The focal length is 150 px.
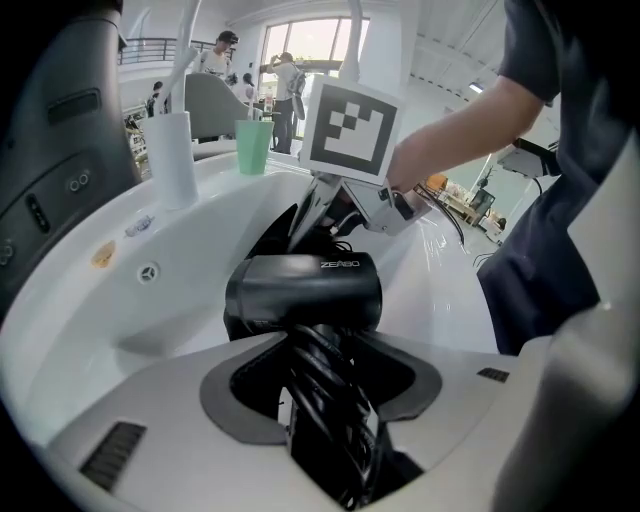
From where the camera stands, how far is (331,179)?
0.382ft

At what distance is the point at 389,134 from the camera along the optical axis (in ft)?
0.26

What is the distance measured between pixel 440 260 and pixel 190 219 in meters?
0.33

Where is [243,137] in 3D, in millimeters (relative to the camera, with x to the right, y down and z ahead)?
(-126, -202, 198)

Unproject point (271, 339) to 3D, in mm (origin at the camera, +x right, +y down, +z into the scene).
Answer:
(-31, 55, 91)

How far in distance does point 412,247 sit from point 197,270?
1.090 ft

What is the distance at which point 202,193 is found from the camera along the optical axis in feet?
0.58

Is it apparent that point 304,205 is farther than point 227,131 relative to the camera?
No

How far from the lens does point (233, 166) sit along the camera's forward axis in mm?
248

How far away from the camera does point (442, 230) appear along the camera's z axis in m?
0.22

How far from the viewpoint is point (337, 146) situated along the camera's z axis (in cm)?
8.6

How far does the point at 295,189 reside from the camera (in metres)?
0.30

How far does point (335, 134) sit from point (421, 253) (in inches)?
7.71

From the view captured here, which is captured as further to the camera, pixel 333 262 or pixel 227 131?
pixel 227 131

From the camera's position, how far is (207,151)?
57.5 centimetres

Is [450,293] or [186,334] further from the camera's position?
[186,334]

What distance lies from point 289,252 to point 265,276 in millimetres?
73

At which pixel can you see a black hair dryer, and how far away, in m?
(305, 291), 0.109 m
